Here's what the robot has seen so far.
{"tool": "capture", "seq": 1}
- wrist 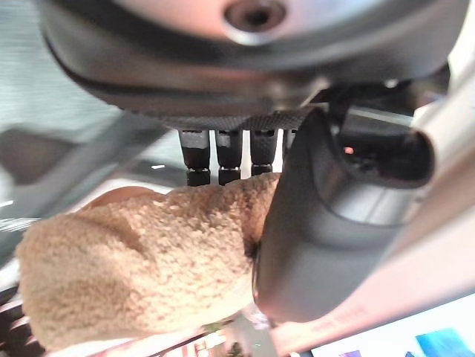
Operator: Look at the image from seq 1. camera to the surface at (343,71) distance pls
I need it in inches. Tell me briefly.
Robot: 2.1 inches, roughly.
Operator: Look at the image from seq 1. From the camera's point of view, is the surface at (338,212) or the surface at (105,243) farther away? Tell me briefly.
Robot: My answer is the surface at (105,243).
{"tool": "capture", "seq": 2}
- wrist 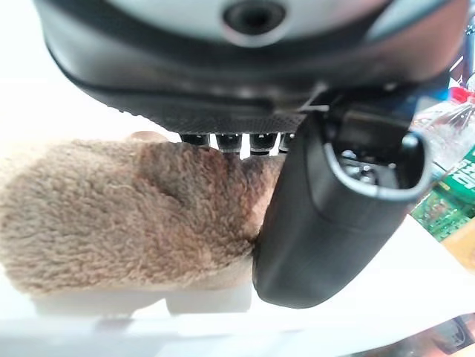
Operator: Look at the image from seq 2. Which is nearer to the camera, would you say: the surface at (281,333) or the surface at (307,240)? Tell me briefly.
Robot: Looks like the surface at (307,240).
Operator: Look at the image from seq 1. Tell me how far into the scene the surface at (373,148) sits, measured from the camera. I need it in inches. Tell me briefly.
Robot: Roughly 2.5 inches from the viewpoint.
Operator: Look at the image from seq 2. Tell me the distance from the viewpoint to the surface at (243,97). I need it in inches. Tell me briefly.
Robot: 2.4 inches, roughly.
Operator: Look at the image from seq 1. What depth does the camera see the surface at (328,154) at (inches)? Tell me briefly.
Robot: Looks like 2.4 inches.
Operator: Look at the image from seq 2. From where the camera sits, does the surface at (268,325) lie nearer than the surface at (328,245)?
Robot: No
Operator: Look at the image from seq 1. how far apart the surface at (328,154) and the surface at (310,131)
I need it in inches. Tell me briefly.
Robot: Roughly 0.4 inches in a straight line.
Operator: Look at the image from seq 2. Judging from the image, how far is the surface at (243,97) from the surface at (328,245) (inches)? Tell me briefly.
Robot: They're about 2.0 inches apart.
